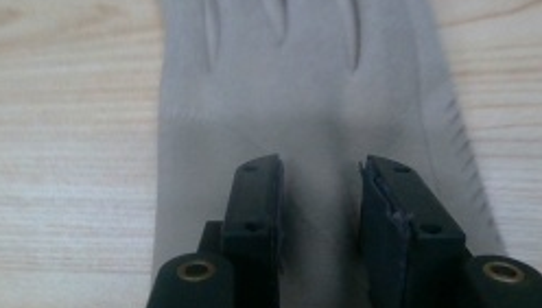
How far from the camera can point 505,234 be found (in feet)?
0.380

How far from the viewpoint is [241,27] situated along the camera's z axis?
149mm

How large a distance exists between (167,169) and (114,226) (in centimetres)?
2.2

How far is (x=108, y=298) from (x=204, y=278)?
5.9 cm

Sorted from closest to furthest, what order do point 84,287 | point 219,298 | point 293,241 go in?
point 219,298 < point 293,241 < point 84,287

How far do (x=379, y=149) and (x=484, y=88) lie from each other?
0.165 feet

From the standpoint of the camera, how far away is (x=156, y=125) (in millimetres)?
138

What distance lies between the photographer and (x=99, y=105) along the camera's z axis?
14.8 centimetres

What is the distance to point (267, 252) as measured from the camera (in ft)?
0.244

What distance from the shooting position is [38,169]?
0.138 meters

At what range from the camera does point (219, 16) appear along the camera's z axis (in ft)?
0.513

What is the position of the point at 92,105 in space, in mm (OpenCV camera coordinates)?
(-55, -15, 149)

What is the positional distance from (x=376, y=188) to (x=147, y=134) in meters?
0.077

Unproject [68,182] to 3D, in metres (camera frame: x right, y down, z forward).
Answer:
(-0.057, 0.008, 0.135)

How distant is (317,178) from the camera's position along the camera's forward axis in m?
0.109

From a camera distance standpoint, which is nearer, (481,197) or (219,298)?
(219,298)

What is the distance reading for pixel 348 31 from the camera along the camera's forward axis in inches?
5.50

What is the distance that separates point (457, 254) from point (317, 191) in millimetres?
39

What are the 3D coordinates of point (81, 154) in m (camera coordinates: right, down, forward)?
(-0.055, 0.000, 0.140)

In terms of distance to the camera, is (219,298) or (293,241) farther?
(293,241)

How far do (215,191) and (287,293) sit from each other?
0.030m

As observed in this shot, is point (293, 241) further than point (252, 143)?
No

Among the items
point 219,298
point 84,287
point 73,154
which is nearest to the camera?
point 219,298
